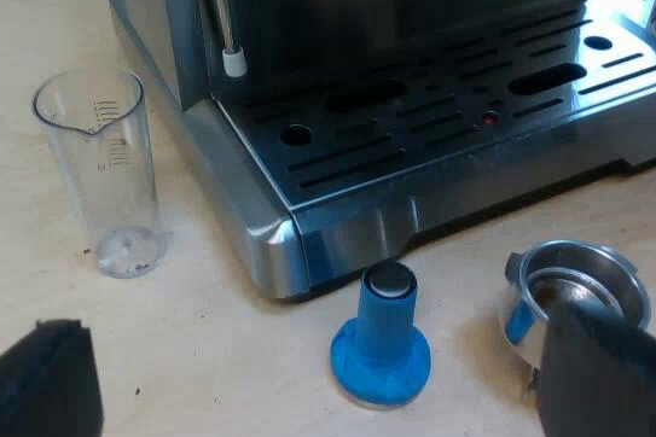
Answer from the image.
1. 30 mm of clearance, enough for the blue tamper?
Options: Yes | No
No
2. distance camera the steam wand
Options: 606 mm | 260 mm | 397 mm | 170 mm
397 mm
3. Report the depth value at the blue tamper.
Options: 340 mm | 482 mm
340 mm
